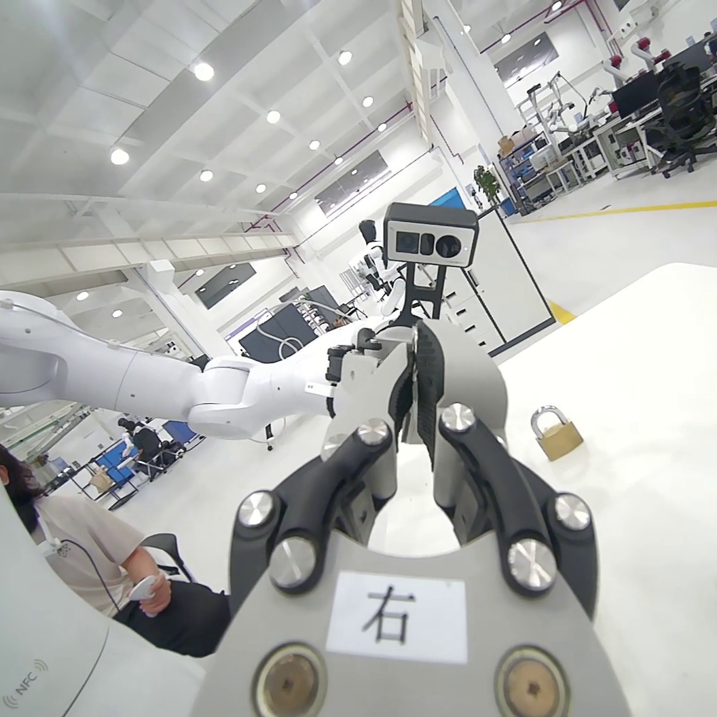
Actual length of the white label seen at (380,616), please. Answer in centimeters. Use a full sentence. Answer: Taking its longest dimension, the white label seen at (380,616) measures about 2 cm.
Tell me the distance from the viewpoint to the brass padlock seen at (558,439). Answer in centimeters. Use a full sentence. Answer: From where the picture was taken, the brass padlock seen at (558,439) is about 36 cm away.
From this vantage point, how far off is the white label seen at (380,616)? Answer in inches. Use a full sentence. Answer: The distance from the camera to the white label seen at (380,616) is 2 in.
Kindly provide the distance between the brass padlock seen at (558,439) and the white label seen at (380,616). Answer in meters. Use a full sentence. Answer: The brass padlock seen at (558,439) and the white label seen at (380,616) sit about 0.36 m from each other.
